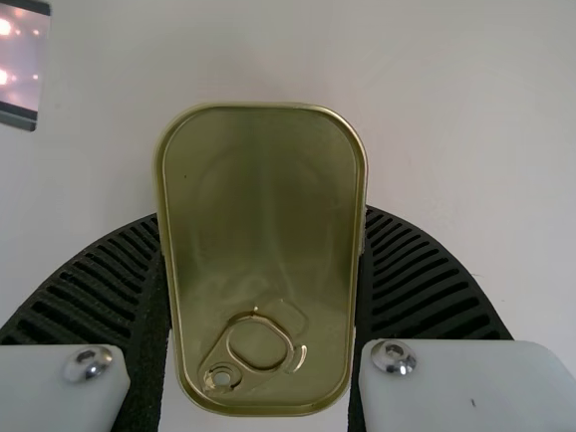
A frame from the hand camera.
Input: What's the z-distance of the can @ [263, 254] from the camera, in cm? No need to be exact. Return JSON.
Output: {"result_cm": 11}
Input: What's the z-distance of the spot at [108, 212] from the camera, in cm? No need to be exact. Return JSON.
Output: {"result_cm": 20}
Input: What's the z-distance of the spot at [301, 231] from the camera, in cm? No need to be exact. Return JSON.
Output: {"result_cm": 11}
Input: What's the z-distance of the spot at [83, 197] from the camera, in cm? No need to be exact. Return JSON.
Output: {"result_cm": 20}
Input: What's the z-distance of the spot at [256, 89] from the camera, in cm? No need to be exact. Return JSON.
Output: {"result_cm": 18}
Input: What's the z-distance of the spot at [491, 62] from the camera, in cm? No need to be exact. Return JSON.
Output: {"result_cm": 17}
